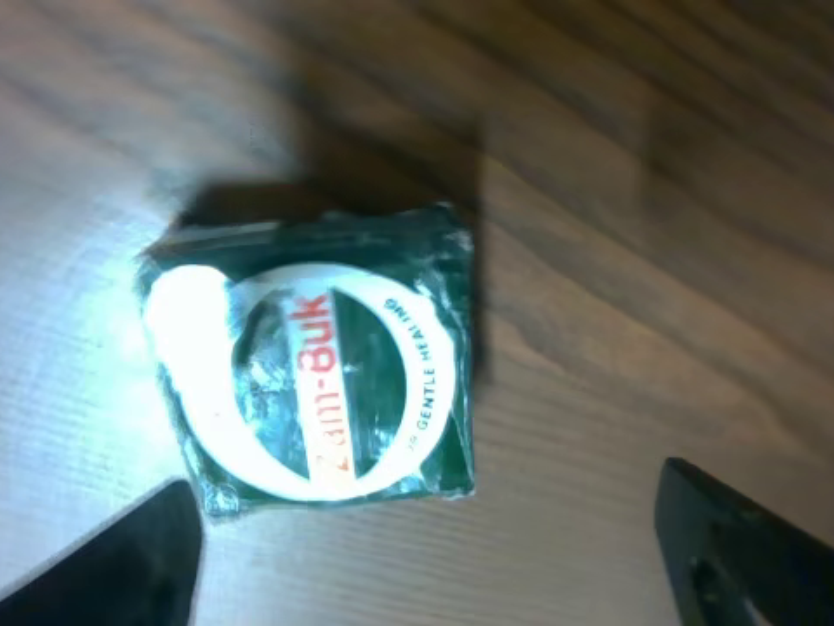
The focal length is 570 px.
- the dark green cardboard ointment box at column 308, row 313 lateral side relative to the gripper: Left
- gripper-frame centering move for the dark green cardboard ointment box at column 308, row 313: Left: 2 centimeters, up: 3 centimeters
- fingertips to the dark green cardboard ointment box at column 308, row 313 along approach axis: 2 centimeters
